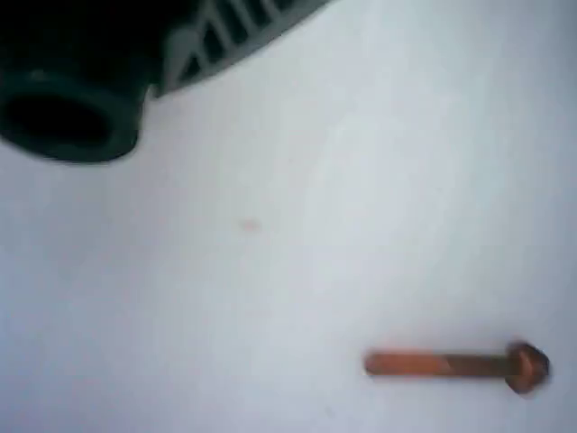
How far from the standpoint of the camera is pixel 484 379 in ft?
0.724

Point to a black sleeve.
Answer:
[68,121]

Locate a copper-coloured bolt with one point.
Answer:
(452,363)
